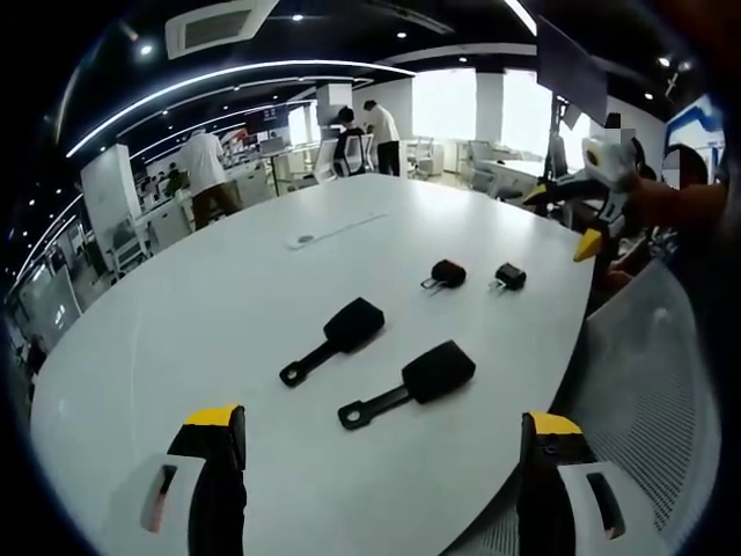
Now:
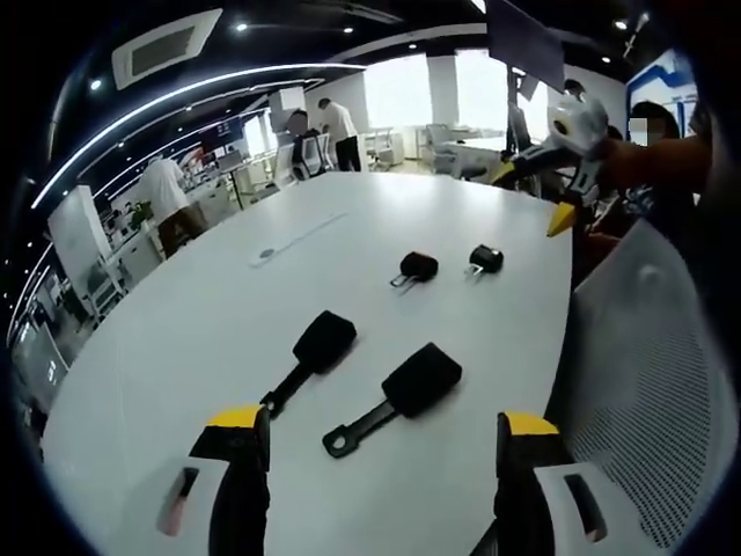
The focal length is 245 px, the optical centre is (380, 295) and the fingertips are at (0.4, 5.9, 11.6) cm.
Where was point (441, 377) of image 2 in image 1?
[456, 371]
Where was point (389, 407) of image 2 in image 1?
[404, 391]
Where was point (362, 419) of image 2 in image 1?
[379, 398]
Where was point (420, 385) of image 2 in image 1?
[436, 376]
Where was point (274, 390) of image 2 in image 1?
[299, 361]
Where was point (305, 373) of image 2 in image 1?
[331, 350]
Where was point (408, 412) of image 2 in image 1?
[420, 398]
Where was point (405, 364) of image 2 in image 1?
[425, 355]
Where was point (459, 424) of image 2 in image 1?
[468, 415]
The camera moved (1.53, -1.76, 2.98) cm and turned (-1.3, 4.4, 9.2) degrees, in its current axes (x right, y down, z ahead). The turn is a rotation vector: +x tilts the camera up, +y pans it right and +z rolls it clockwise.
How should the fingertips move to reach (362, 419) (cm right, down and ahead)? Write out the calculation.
Match in image 1: (379, 398)
Lens distortion: too large to triangulate
Depth by eye ≈ 22.2 cm
Right of the camera ≈ -1.8 cm
Down from the camera ≈ 12.5 cm
From the fingertips = (right, down, depth) - fingertips = (-1.8, 12.5, 22.2) - (0.4, 5.9, 11.6) = (-2.2, 6.6, 10.6) cm
Between the fingers? no
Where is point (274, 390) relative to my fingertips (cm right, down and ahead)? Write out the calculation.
Match in image 1: (299, 361)
Lens distortion: too large to triangulate
Depth by eye ≈ 25.2 cm
Right of the camera ≈ -12.4 cm
Down from the camera ≈ 11.2 cm
From the fingertips = (right, down, depth) - fingertips = (-12.4, 11.2, 25.2) - (0.4, 5.9, 11.6) = (-12.8, 5.3, 13.6) cm
Between the fingers? no
